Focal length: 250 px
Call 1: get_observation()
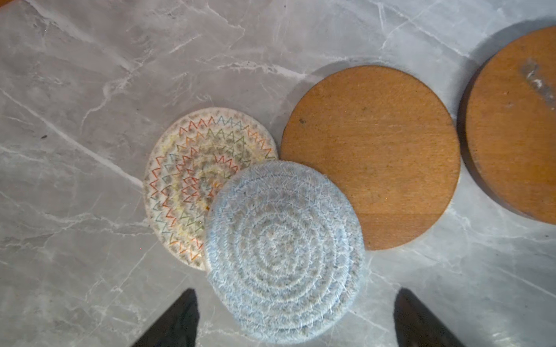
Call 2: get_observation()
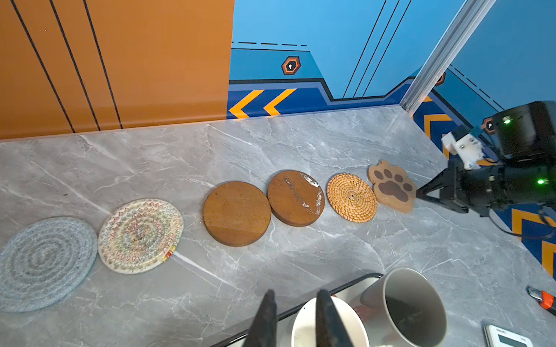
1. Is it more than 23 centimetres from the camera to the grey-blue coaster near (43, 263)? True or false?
True
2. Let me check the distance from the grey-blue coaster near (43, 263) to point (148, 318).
14.4 centimetres
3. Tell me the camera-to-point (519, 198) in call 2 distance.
32.9 centimetres
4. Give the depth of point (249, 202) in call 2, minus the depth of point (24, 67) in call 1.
21.5 centimetres
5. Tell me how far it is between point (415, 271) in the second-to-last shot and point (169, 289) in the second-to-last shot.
17.3 centimetres
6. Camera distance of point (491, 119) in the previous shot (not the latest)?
14.0 centimetres
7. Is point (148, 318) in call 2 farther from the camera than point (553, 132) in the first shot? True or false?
True
